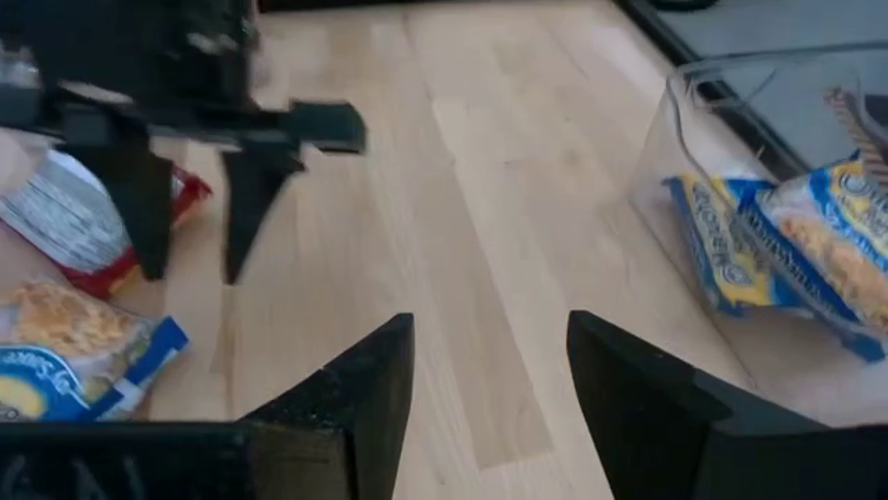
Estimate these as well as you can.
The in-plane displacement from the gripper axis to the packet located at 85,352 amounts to 0.217 metres to the left and 0.087 metres down.
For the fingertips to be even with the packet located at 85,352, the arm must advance 0.121 metres.
